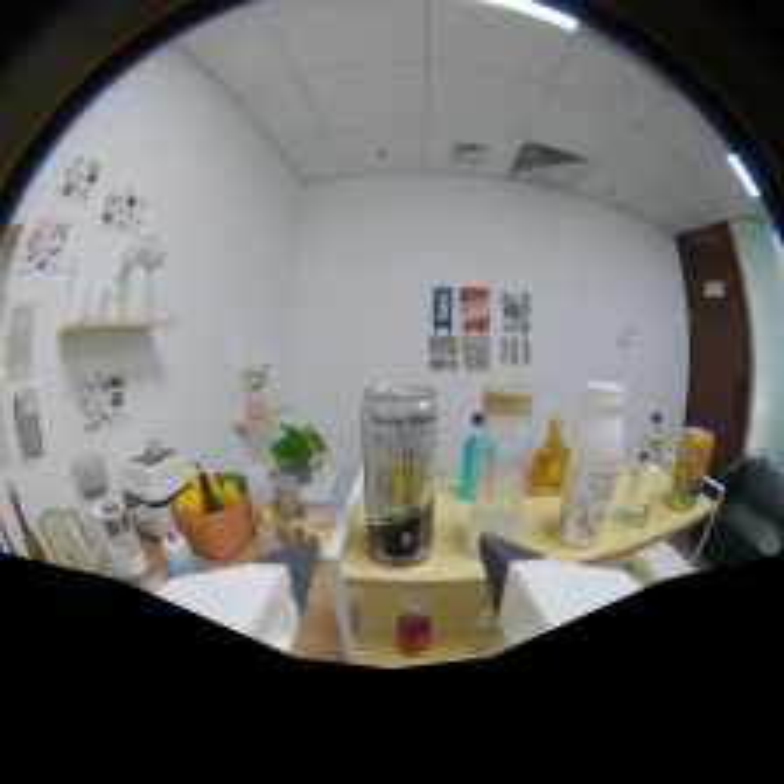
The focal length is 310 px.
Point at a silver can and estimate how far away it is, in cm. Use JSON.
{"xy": [397, 421], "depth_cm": 19.7}
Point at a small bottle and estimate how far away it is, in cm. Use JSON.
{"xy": [547, 467], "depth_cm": 32.2}
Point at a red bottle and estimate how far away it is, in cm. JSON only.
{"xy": [414, 628], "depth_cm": 25.1}
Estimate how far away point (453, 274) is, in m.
1.915
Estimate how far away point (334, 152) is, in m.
1.485
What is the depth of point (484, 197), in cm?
180.8
